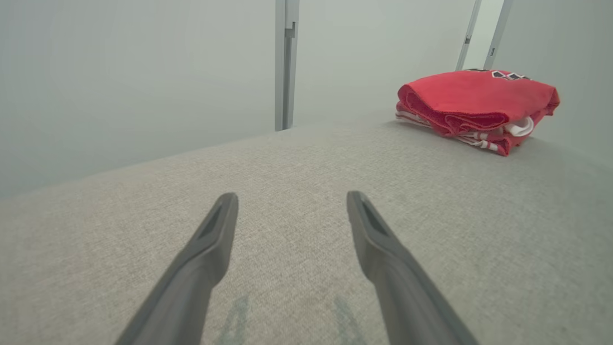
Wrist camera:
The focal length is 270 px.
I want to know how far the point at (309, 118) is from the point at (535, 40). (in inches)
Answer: around 35.8 in
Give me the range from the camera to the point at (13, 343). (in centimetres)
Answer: around 10.0 cm
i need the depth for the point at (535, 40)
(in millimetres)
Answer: around 1001 mm
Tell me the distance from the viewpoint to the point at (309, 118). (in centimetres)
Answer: around 81.0 cm
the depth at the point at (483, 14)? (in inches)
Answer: around 45.2 in
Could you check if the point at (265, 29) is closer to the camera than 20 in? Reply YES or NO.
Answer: NO
